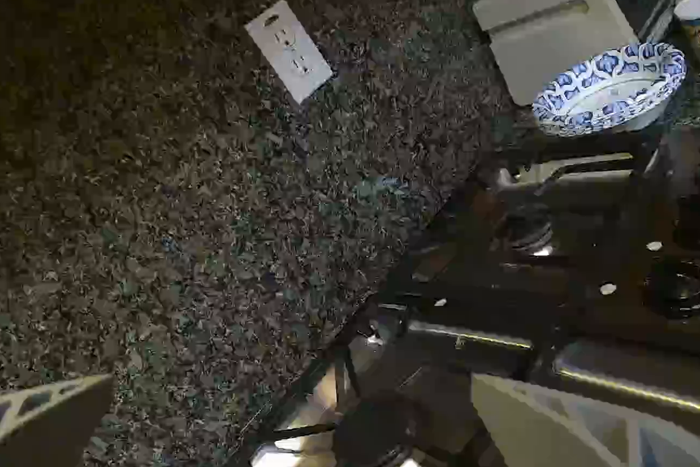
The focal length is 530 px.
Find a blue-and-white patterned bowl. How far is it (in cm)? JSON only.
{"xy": [590, 91], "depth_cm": 65.3}
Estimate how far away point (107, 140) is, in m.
0.532
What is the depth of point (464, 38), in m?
0.788
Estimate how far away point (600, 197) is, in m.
0.535
